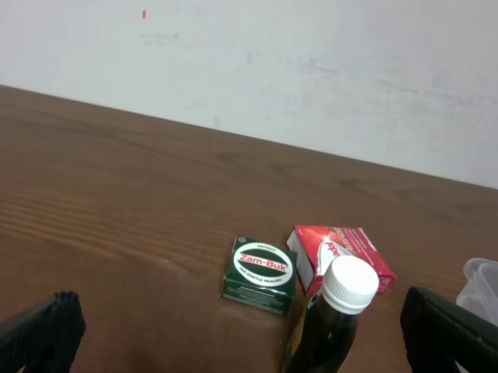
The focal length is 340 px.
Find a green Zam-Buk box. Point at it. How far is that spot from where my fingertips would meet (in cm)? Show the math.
Where the fingertips would meet: pixel (230, 306), depth ~ 9.5 cm
Green Zam-Buk box: pixel (260, 274), depth ~ 29.7 cm
Forward = object depth - fingertip depth = 29.7 - 9.5 = 20.2 cm
Right of the fingertips ~ 2.4 cm
Down from the fingertips ~ 4.3 cm
Straight-line distance = sqrt(forward**2 + right**2 + down**2) = sqrt(20.2**2 + 2.4**2 + 4.3**2) = 20.8 cm
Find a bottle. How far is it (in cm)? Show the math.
Position in the image: (322, 335)
Edges: (307, 308), (355, 332)
Apparent size = sqrt((355 - 307)**2 + (332 - 308)**2) = 54 px
Real size ~ 3.1 cm
Distance from the camera = focal length * real size / apparent size = 340 * 3.1 / 54 = 19.5 cm
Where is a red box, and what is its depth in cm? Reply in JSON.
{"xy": [320, 242], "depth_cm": 33.5}
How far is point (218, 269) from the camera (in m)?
0.329
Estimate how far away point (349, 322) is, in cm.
19.6
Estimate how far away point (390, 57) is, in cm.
51.7
